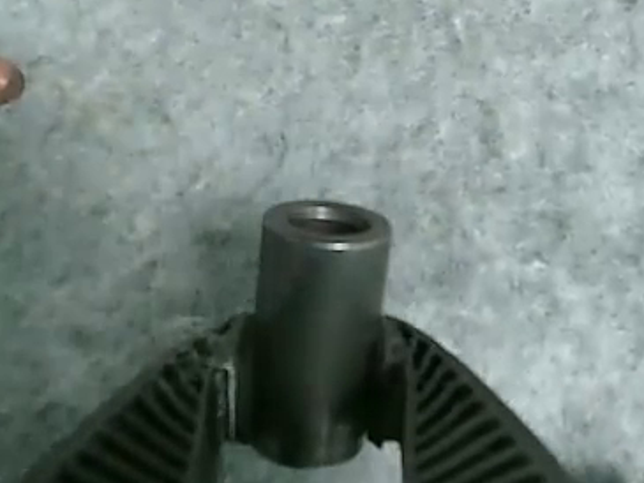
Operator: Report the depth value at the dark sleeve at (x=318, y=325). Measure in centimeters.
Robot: 11
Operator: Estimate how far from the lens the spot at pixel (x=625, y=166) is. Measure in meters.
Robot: 0.17
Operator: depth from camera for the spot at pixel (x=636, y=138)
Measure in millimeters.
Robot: 169
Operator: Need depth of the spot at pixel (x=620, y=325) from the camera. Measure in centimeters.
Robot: 15
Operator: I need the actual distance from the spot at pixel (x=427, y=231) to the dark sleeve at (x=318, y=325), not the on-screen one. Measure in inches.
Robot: 2
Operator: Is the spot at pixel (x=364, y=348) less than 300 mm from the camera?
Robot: Yes.
